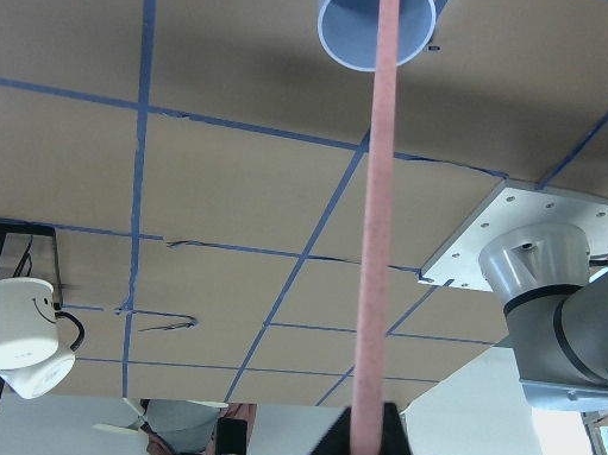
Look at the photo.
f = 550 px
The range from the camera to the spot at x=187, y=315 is 96.7 cm.
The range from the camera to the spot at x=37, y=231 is 72.7 cm.
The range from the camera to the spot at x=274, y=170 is 65.4 cm.
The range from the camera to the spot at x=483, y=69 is 53.8 cm.
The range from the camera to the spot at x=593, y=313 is 60.7 cm.
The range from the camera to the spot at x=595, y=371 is 60.6 cm.
